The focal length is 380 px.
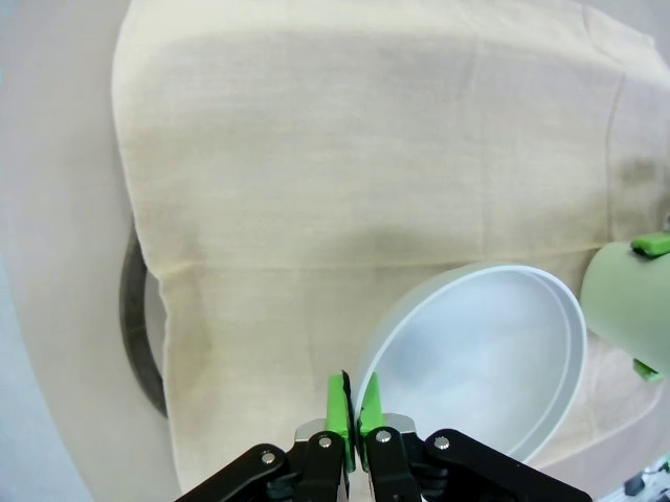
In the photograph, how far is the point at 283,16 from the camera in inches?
6.97

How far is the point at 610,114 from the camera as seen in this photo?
225 millimetres

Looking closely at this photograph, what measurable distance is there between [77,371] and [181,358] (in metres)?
0.073

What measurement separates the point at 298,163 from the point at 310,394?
13.5 centimetres

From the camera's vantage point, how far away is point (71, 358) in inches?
7.52

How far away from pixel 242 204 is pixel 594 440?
37.5 centimetres

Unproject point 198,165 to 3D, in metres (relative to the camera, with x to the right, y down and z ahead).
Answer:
(-0.067, -0.048, 0.183)

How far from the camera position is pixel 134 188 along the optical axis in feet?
0.594

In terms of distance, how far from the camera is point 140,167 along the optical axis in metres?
0.179

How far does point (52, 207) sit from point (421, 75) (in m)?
0.221

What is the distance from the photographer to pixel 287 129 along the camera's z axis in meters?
0.184

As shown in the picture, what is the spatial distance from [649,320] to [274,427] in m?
0.242

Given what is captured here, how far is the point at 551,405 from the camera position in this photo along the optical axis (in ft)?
0.527

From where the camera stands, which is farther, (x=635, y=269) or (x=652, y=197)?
(x=652, y=197)

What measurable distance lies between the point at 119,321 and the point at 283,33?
0.183m

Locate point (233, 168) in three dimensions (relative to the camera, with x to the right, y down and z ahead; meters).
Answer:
(-0.048, -0.046, 0.186)

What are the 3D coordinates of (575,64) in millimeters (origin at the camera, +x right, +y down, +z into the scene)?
(188, -149, 219)

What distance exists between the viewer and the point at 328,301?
21.1 cm

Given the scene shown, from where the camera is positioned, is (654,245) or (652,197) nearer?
(654,245)

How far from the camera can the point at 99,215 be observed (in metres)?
0.180

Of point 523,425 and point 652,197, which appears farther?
point 652,197
